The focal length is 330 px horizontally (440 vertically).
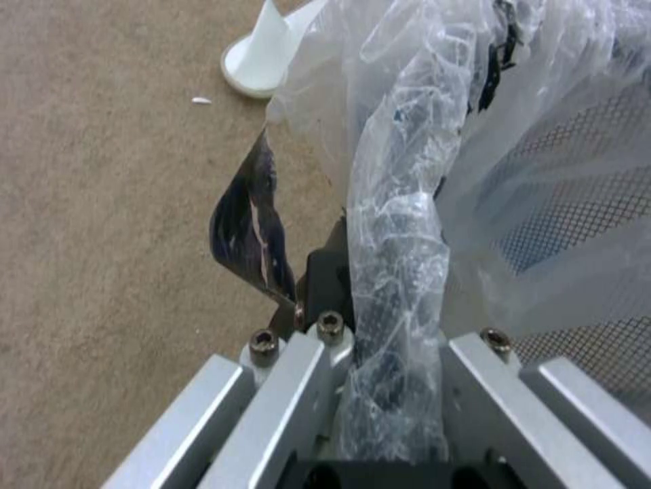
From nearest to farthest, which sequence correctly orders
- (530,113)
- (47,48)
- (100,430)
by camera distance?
(530,113) < (100,430) < (47,48)

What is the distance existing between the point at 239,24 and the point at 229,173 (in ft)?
0.81

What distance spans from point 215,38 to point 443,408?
0.59m

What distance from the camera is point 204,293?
0.40m

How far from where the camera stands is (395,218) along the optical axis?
9.8 centimetres

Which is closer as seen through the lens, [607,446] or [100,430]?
[607,446]

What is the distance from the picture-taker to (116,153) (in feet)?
1.44

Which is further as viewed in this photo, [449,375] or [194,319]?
[194,319]

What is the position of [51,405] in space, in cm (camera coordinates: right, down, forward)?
(-27.0, 11.6, 32.2)

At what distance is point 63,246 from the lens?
37.9cm

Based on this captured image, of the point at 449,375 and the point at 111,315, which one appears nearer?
the point at 449,375

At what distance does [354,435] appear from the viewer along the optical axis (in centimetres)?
9.3

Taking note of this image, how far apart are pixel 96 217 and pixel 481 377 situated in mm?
453

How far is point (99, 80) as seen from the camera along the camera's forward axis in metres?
0.47

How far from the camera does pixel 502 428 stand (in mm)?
72

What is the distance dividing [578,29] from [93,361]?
0.43m

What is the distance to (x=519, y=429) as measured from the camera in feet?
0.22

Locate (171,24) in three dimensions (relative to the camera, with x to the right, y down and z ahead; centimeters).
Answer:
(-25.7, -27.5, 54.7)

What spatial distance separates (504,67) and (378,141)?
49 mm

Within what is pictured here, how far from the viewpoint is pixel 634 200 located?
0.559 feet

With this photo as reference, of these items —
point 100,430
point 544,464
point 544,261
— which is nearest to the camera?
point 544,464

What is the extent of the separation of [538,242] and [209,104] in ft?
1.51

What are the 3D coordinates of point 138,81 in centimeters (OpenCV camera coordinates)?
(-28.0, -18.4, 48.9)
